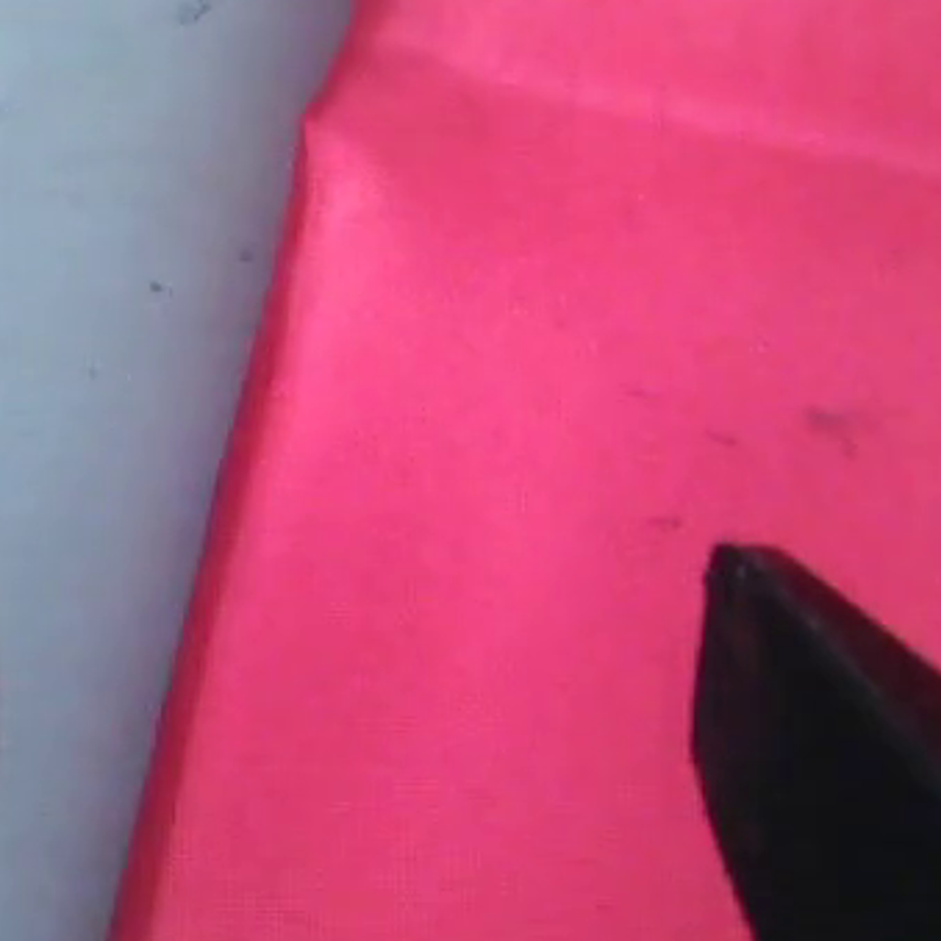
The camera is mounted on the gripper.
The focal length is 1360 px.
how far left or right do the fingers have to go to be in line with the red cloth @ [714, 223]
(A) 2.0 inches left
(B) 2.0 inches right
-> B
From the hand camera, give the red cloth @ [714, 223]'s vertical offset from the gripper centerline.
-> 0.4 inches up
Would moving the gripper 6 inches in its pointing direction leave it still before the red cloth @ [714, 223]?
(A) No
(B) Yes
-> A
